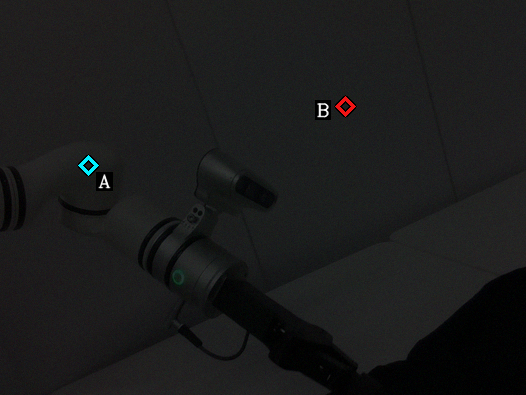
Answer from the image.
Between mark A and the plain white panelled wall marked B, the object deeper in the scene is the plain white panelled wall marked B.
